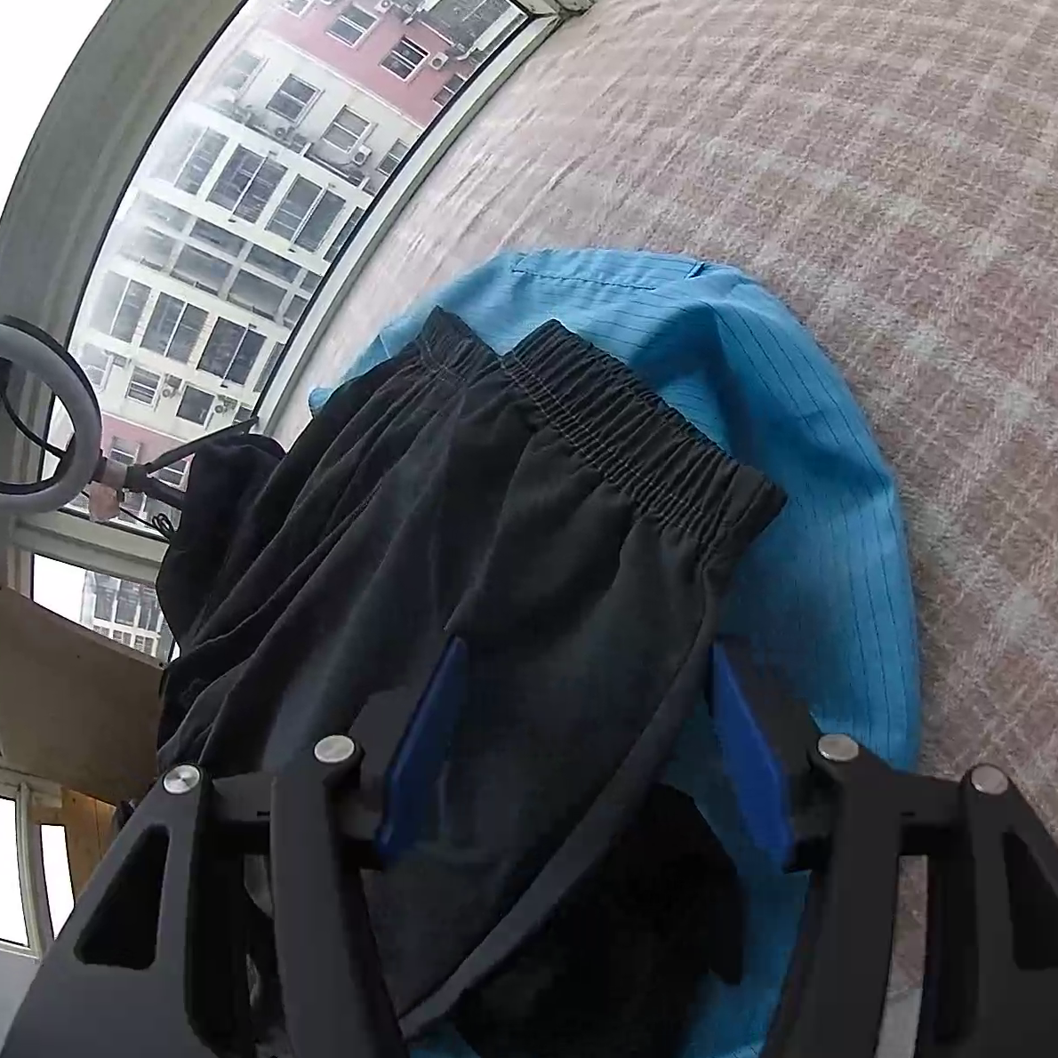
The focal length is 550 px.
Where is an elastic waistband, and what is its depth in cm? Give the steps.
Location: (613, 419)
Edge pixels: (577, 452), (631, 373)
Size in the image = √((631 − 577)² + (452 − 373)²) = 96 px
Real size ≈ 3.1 cm
Distance = focal length × real size / size in the image = 550 × 3.1 / 96 = 17.8 cm
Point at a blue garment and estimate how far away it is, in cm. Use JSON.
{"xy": [820, 596], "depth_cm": 15.6}
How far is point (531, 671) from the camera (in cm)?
15.0
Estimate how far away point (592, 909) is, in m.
0.134
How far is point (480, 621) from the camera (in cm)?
15.7
